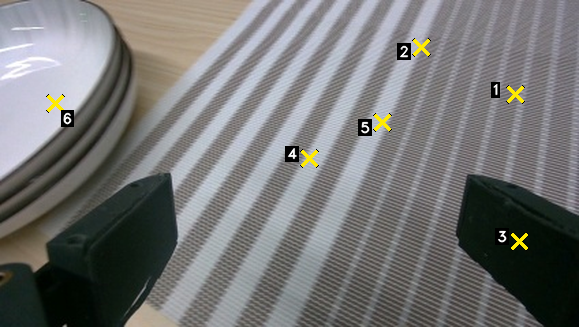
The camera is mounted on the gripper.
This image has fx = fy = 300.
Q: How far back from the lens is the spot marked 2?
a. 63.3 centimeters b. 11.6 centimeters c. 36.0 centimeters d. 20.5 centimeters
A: d.
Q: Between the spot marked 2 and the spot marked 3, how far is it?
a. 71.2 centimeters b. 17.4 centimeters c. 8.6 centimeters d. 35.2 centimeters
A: b.
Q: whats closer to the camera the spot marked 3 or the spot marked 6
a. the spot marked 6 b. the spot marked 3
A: b.
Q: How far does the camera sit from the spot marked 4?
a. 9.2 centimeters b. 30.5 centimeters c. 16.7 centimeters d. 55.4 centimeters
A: c.
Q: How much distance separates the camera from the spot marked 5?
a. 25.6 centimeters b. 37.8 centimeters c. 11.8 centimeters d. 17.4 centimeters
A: d.
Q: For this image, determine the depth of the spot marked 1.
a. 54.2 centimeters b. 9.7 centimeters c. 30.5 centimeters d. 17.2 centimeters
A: d.
